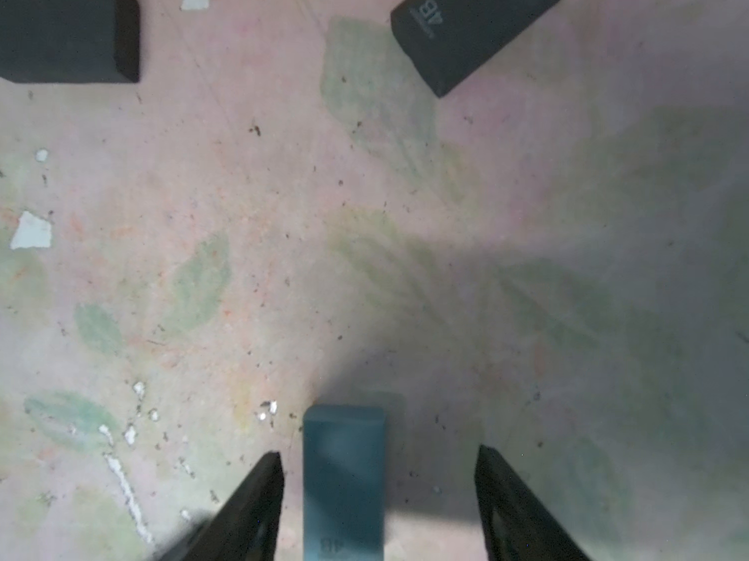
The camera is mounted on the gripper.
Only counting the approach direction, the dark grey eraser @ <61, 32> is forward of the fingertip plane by 5.9 cm.
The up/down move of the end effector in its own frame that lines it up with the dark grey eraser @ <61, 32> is 10.3 cm up.
